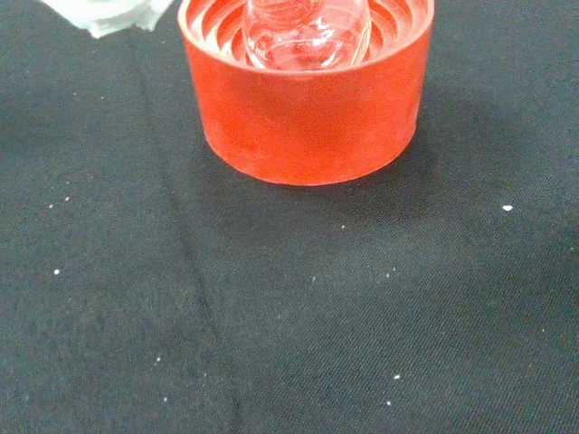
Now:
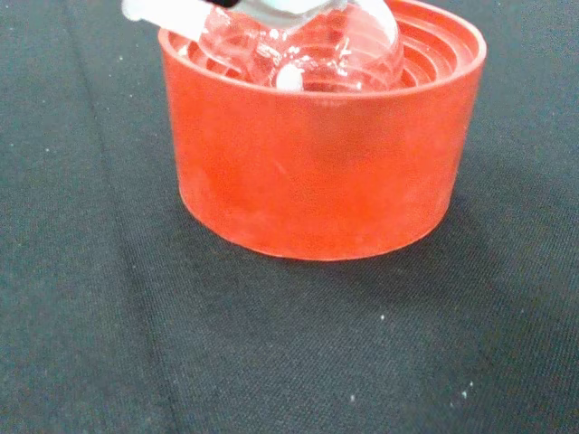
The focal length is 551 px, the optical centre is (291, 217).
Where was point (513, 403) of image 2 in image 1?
[420, 282]
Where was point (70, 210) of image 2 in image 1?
[125, 149]
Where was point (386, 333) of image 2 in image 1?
[344, 237]
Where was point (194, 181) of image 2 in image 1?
[213, 127]
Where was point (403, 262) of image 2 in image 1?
[366, 185]
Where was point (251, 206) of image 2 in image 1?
[253, 147]
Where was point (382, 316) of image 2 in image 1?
[343, 226]
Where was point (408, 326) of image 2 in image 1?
[360, 232]
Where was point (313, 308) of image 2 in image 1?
[296, 221]
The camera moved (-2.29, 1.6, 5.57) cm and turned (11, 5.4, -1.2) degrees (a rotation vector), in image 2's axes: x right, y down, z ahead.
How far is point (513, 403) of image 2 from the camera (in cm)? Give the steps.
Same point in image 1: (420, 282)
Lens distortion: small
Corrected for the turn = (420, 282) rotated by (-11, -5.4, 1.2) degrees = (368, 393)
Disparity in x = 368 - 513 = -145 px
Pixels from centre = 368 - 291 = 77 px
Depth = (focal length × move right - pixels from centre × move ahead) / disparity = (551 × (-2.29) - 77 × 5.57) / (-145) = (-1261.79 - 428.89) / (-145) = -1690.68 / (-145) = 11.7 cm
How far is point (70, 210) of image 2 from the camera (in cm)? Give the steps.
Same point in image 1: (125, 149)
Lens distortion: small
Corrected for the turn = (125, 149) rotated by (-11, -5.4, 1.2) degrees = (68, 251)
Disparity in y = 251 - 210 = 41 px
Pixels from centre = 251 - 217 = 34 px
Depth = (focal length × move down - pixels from centre × move ahead) / disparity = (551 × 1.6 - 34 × 5.57) / 41 = (881.6 - 189.38) / 41 = 692.22 / 41 = 16.9 cm
